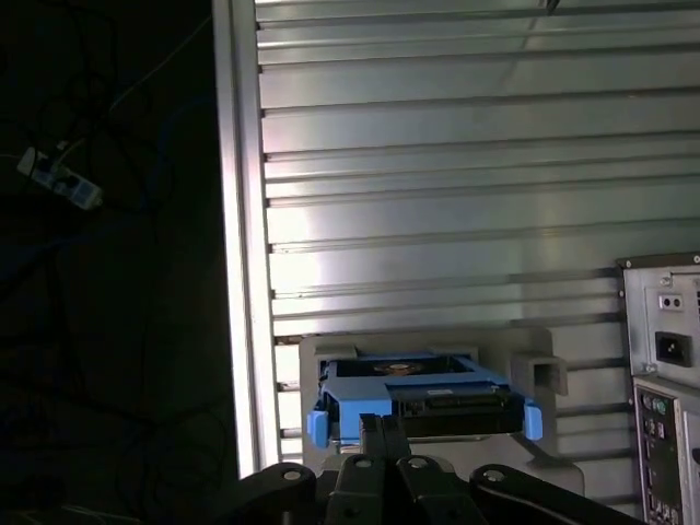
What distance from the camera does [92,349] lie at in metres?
1.17

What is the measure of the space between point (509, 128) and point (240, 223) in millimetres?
251

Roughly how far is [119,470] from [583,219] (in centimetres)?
129.5

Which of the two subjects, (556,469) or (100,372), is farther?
(100,372)

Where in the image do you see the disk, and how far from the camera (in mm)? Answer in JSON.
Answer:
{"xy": [421, 395], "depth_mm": 227}

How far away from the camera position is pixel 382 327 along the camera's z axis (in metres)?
0.37

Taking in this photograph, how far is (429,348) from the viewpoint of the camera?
36.7 cm

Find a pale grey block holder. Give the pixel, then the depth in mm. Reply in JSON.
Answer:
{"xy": [541, 366], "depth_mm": 346}

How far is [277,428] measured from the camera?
36.8 cm

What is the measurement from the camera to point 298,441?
0.37 metres

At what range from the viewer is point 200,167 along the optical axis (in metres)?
1.20

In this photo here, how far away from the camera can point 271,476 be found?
0.344 feet

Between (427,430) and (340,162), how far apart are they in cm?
24.1

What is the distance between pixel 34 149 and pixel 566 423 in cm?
139.7

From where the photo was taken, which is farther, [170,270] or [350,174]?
[170,270]

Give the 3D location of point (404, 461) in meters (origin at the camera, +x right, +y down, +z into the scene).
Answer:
(0.014, 0.051, 0.113)

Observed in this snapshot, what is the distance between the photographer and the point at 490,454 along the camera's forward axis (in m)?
0.27

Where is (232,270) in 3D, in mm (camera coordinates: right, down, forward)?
(-101, 2, 371)

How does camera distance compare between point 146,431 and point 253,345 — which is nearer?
point 253,345
